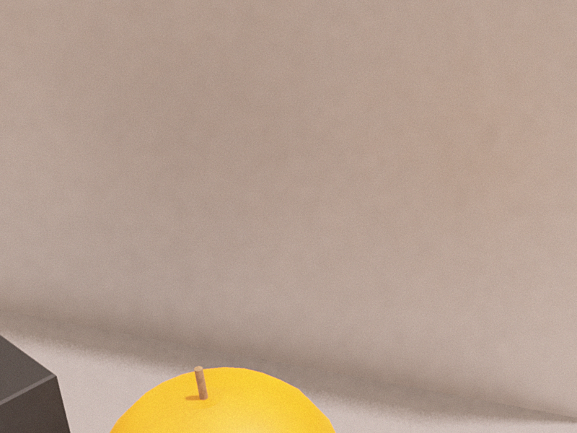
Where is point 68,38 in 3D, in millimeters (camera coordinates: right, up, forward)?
(-79, 64, 591)

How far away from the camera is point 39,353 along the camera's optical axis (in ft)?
2.129

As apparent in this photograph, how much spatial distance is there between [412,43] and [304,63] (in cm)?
4.2

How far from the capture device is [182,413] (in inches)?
18.71

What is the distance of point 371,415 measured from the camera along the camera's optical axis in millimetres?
583

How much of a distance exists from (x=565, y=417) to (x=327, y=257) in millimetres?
100

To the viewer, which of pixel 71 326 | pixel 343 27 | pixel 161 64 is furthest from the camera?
pixel 71 326

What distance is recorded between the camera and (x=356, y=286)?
584mm

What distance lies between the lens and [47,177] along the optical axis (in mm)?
631

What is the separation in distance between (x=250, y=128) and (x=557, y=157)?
0.367 ft

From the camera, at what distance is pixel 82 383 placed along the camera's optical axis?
626 mm

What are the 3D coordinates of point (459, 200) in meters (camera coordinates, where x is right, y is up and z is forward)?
(0.057, 0.005, 0.544)

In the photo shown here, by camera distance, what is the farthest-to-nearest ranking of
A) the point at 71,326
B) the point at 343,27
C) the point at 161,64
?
1. the point at 71,326
2. the point at 161,64
3. the point at 343,27

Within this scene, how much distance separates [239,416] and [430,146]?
0.121 m

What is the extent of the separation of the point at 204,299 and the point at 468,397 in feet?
0.355

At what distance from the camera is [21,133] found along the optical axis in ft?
2.052

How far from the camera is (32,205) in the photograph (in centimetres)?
64.2

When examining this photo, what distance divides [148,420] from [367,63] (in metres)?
0.140

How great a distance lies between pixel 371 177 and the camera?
0.557m

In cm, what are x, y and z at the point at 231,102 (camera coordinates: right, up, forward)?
(-2.0, 3.9, 57.0)

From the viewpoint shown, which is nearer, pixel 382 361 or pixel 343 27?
pixel 343 27
